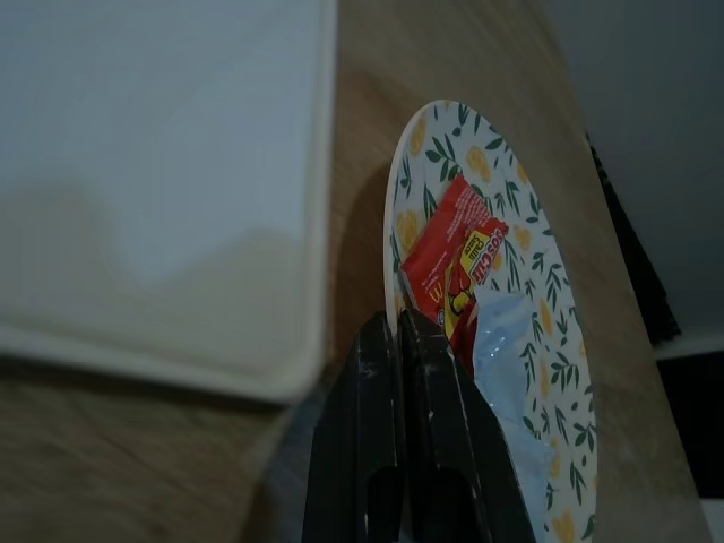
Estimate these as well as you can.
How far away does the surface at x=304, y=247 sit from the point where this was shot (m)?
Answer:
0.131 m
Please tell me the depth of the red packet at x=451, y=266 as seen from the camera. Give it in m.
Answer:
0.159 m
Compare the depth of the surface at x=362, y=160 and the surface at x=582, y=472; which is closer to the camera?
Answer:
the surface at x=362, y=160
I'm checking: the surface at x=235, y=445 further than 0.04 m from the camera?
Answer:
yes
